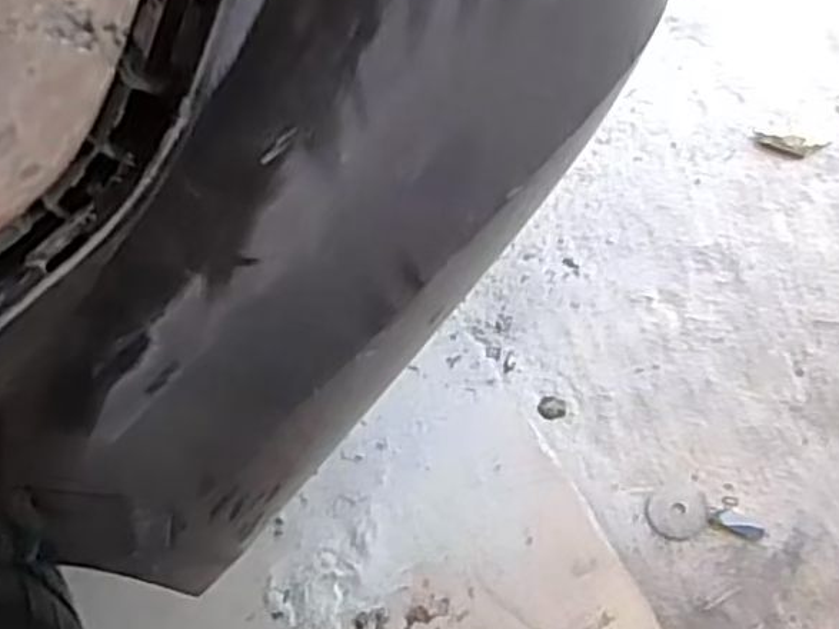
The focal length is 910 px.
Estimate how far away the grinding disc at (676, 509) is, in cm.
99.5
